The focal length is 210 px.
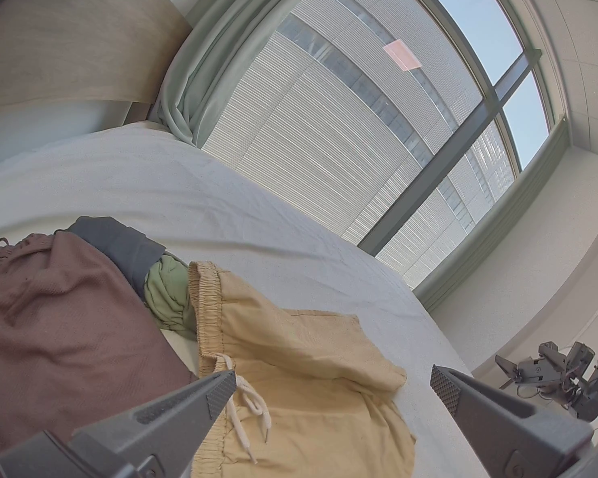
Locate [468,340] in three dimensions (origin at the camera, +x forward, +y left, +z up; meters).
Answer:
(1.407, -1.565, -0.916)

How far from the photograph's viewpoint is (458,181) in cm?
139.2

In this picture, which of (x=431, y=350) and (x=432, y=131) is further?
(x=432, y=131)

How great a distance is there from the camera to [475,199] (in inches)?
58.79

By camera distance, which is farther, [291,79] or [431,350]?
[291,79]

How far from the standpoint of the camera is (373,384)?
314mm

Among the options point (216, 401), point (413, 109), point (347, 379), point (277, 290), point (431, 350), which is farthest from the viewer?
point (413, 109)

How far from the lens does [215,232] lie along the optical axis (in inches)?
19.56

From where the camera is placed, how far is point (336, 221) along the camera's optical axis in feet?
4.904

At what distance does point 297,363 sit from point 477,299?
85.37 inches

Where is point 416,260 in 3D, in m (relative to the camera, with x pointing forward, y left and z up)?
(1.690, -1.048, -0.174)

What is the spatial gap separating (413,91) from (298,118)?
78.4cm

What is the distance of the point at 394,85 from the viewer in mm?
1086

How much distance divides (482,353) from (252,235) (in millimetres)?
2120

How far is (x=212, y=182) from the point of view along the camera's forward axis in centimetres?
73.7

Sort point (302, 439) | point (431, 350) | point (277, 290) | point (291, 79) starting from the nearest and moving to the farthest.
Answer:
point (302, 439) → point (277, 290) → point (431, 350) → point (291, 79)

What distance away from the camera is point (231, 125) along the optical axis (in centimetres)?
108.5

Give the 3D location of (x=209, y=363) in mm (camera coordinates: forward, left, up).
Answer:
(227, 117, -151)

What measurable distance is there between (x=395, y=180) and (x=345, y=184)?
1.296 ft

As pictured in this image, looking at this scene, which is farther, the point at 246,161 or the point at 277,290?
the point at 246,161

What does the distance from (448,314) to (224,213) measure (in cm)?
219.3

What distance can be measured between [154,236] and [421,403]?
0.718 metres

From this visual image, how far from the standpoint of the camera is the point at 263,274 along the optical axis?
0.480m
